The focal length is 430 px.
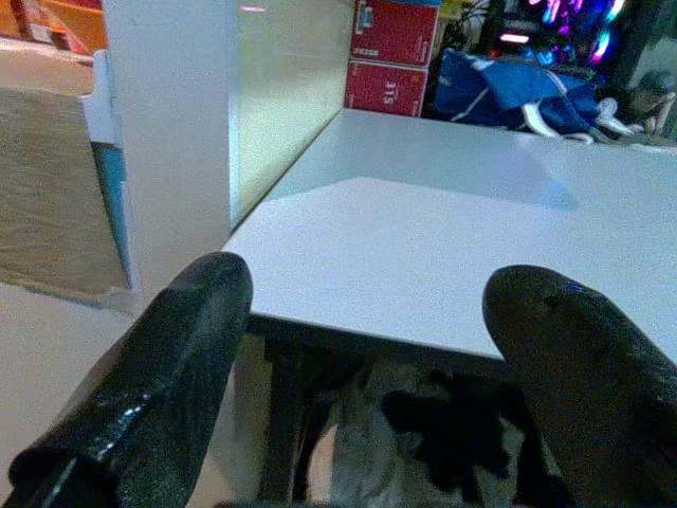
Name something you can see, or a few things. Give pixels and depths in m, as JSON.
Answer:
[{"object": "white desk", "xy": [444, 242], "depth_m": 0.340}]

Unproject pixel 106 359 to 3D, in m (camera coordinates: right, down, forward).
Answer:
(-0.034, 0.016, 0.062)

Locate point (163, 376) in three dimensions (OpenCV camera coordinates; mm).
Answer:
(-24, 18, 60)

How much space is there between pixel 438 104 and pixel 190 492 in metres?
0.915

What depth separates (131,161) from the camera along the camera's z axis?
328 millimetres

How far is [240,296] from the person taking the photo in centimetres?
9.5

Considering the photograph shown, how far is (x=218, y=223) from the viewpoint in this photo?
1.116 feet

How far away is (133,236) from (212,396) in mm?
330

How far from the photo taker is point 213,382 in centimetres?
7.5

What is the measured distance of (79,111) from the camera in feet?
1.046

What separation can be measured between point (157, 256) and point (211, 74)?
0.164 m

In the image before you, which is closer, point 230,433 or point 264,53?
point 264,53

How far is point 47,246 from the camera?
0.389 metres

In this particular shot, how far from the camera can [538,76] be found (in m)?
0.852

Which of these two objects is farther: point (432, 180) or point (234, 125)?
point (432, 180)

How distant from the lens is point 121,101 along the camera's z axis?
0.308 m

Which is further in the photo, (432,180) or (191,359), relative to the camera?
(432,180)

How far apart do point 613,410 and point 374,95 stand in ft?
2.724
